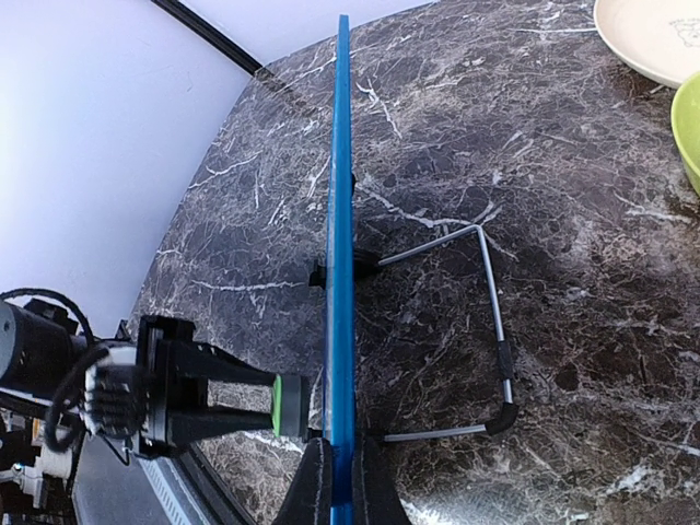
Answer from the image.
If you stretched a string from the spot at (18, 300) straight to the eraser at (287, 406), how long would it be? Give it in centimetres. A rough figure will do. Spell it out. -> Seventy-five centimetres
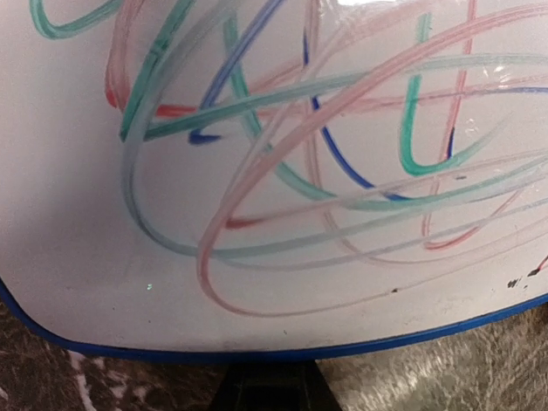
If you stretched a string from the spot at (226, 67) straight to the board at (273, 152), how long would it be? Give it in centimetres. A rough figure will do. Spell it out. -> Two centimetres
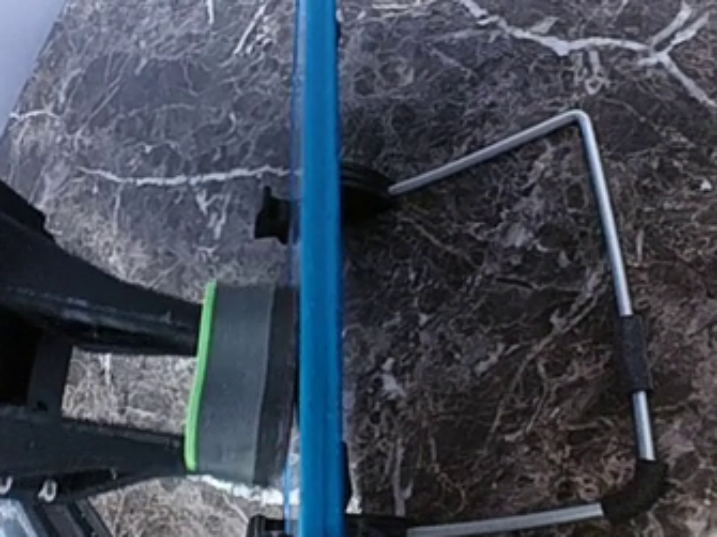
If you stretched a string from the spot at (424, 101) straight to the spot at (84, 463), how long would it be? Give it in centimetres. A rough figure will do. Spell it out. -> Twenty-four centimetres
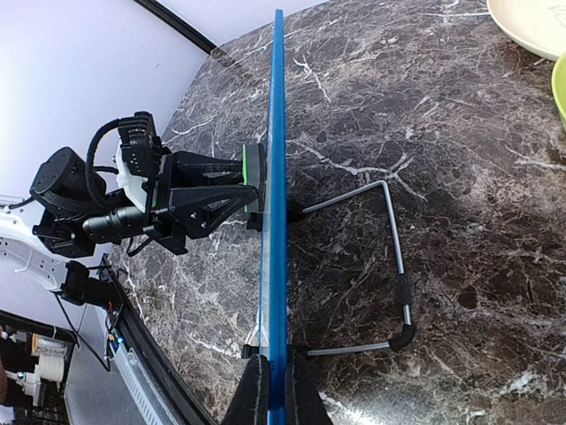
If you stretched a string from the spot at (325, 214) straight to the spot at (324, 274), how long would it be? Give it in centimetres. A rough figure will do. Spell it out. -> Six centimetres
